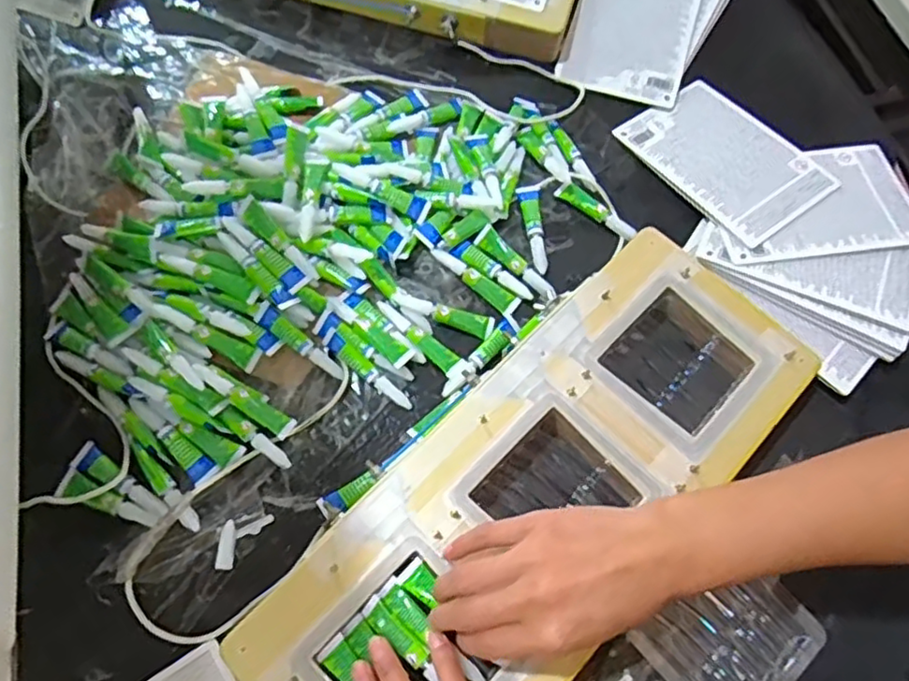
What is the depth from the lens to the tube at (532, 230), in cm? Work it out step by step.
Edges: (528, 186), (539, 273)
Real size across the line of sight ≈ 7.4 cm
Apparent size = √((539 − 528)² + (273 − 186)²) = 88 px
Focal length ≈ 660 px
Distance from the camera = focal length × real size / apparent size = 660 × 7.4 / 88 = 55.5 cm
